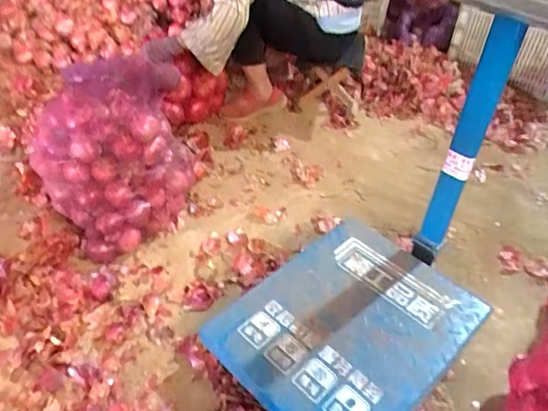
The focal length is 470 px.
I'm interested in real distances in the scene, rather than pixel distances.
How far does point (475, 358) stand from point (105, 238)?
0.958 m

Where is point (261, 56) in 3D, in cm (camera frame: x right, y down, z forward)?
(-5.8, -71.6, 226.6)

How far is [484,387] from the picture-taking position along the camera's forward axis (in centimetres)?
101.2

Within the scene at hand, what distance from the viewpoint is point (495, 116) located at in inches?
72.78

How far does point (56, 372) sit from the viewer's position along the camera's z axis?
99.8 centimetres

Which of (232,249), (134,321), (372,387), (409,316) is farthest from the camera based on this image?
(232,249)

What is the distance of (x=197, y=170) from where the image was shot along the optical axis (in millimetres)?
1544

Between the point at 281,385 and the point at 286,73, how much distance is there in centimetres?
185.4

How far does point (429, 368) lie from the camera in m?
0.931

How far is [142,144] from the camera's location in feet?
4.033

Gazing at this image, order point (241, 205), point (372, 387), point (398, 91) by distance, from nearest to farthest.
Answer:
point (372, 387), point (241, 205), point (398, 91)

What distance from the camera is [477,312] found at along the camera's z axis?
1.020 m

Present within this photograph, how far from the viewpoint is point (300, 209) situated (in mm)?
1483

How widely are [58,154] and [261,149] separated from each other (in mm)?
759

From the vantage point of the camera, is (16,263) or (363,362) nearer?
(363,362)

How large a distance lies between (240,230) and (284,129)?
695 mm

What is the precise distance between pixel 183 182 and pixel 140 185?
0.493ft

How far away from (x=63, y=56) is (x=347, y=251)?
1.834 meters

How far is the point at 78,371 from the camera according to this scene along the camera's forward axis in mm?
1002

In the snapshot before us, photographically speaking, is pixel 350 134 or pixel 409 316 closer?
pixel 409 316

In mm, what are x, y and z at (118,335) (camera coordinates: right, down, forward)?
(-360, 301, 1091)

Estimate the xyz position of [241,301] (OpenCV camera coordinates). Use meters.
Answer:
(-0.077, 0.223, 1.101)

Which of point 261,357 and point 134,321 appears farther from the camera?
point 134,321
